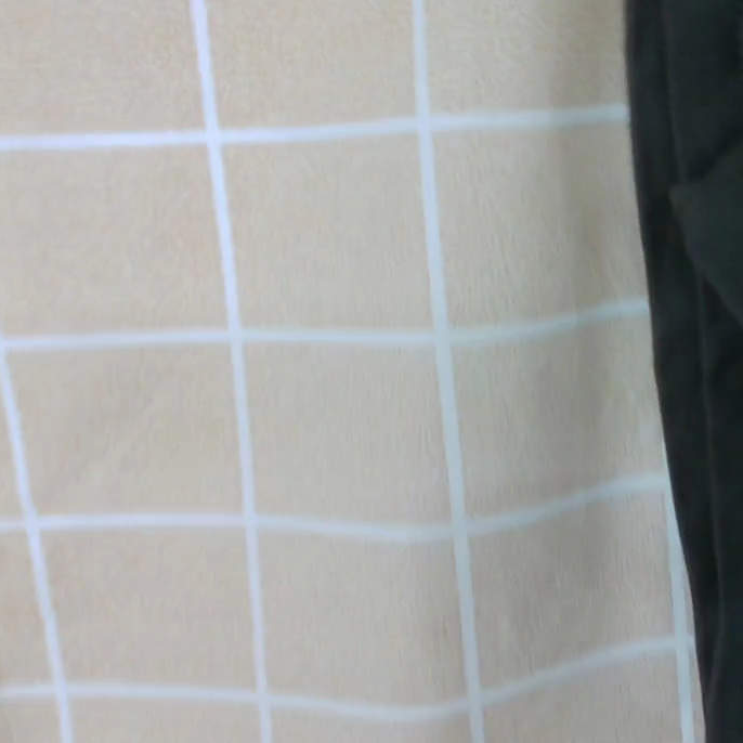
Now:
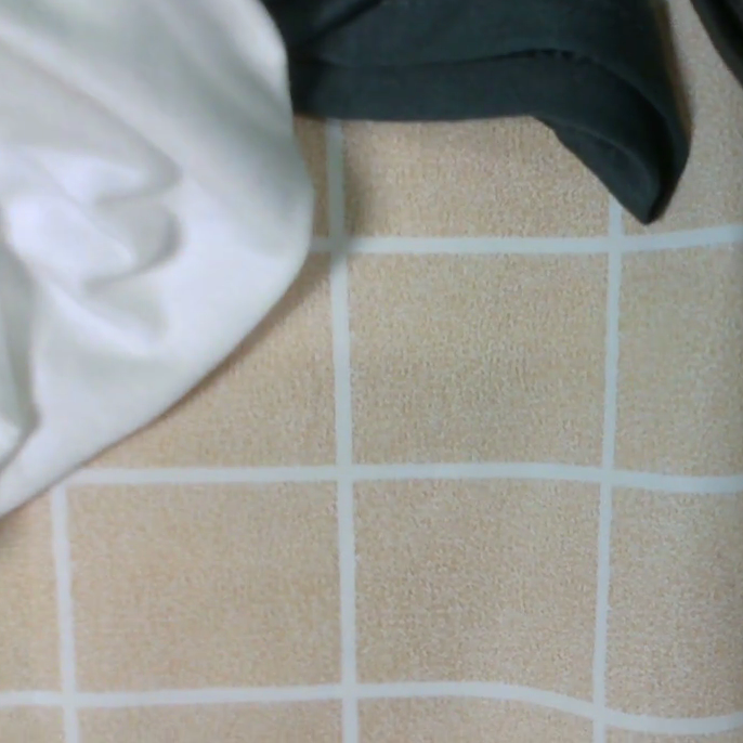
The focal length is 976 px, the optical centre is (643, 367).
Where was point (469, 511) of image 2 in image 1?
out of view
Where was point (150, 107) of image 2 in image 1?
out of view
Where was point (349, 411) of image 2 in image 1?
out of view
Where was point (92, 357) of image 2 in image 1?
out of view
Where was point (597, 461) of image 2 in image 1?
out of view
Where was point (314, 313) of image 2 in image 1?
out of view
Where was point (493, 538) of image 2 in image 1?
out of view
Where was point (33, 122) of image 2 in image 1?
out of view
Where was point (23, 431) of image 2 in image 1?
out of view
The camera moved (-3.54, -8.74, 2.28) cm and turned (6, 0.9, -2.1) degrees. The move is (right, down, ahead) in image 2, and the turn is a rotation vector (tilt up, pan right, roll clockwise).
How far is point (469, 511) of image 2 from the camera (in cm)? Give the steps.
In image 1: out of view, so can't triangulate
Depth: about 15.9 cm
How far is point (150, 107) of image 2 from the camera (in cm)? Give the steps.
In image 1: out of view, so can't triangulate
Depth: about 13.3 cm
